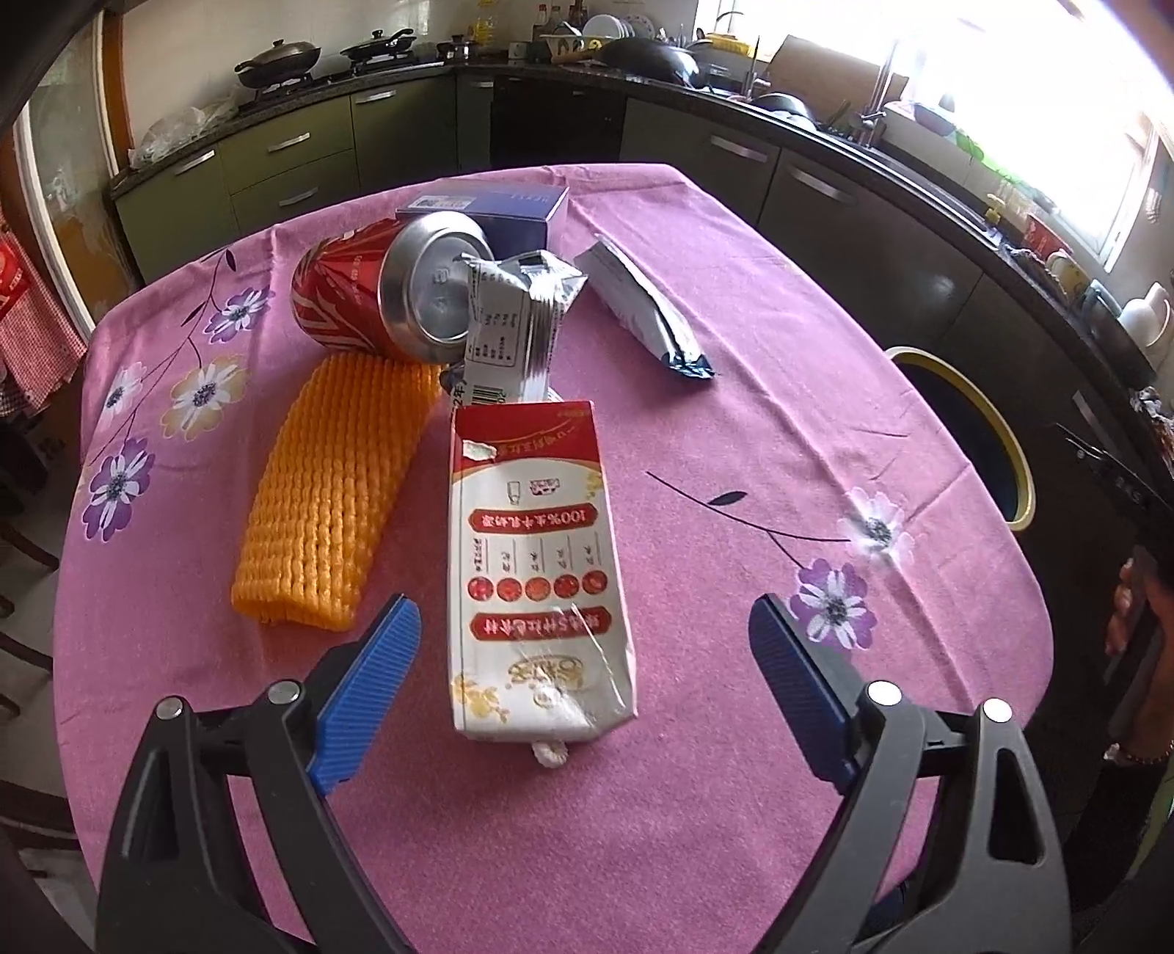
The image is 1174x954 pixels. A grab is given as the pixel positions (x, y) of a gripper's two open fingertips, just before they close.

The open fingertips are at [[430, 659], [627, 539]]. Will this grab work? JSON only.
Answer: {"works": true}

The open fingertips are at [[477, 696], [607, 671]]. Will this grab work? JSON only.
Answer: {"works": false, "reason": "too_narrow"}

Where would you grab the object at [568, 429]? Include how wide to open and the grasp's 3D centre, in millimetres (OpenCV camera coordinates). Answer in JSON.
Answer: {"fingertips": [[429, 594], [634, 581]], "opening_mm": 74, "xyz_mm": [-18, 38, 156]}

